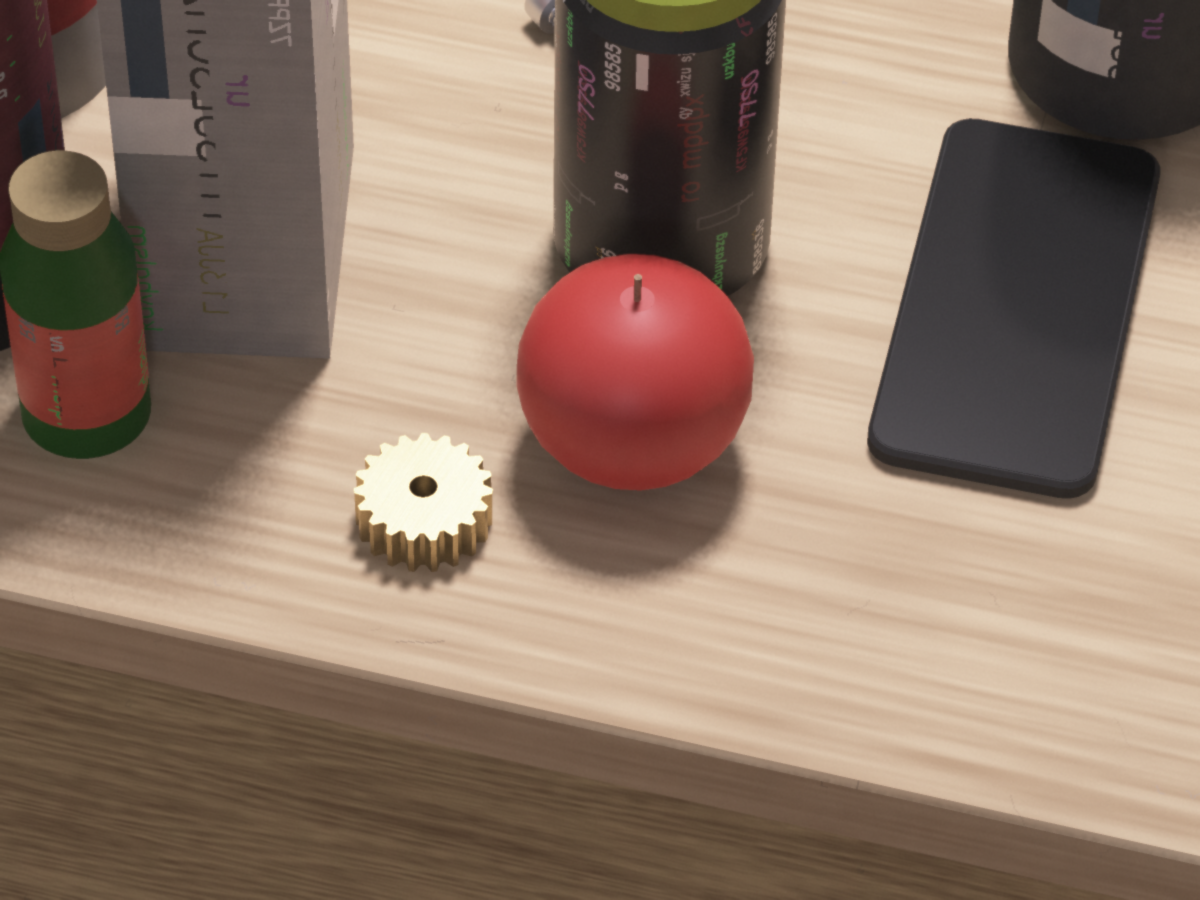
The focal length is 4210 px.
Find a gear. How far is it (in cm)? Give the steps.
Position in the image: (423, 502)
Edge pixels: (355, 502), (492, 502)
Size in the image = 492 - 355 = 137 px
True size ≈ 4.3 cm
Depth = focal length × true size / size in the image = 4210 × 4.3 / 137 = 132.1 cm
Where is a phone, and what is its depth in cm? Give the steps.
Position in the image: (1016, 309)
Edge pixels: (905, 283), (1127, 330)
Size in the image = √((1127 - 905)² + (330 - 283)²) = 227 px
True size ≈ 7.5 cm
Depth = focal length × true size / size in the image = 4210 × 7.5 / 227 = 139.1 cm
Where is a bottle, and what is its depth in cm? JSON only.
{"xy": [73, 310], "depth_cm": 129.9}
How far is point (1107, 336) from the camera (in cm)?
138.2
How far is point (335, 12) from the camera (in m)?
1.34
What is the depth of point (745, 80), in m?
1.32
